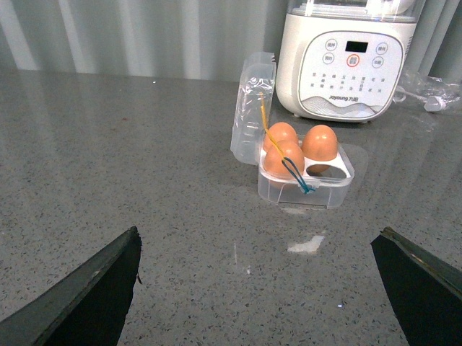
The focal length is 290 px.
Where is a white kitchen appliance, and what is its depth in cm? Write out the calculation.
Location: (343, 48)
Endpoints: (279, 60), (403, 60)
Span in pixels = 403 - 279 = 124 px
Actual span: about 19.4 cm
Distance from the camera = focal length * actual span / span in pixels = 290 * 19.4 / 124 = 45.4 cm
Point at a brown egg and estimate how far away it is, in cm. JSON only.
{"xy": [281, 131], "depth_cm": 32.9}
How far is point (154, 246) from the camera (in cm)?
25.4
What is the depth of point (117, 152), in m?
0.40
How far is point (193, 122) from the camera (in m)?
0.50
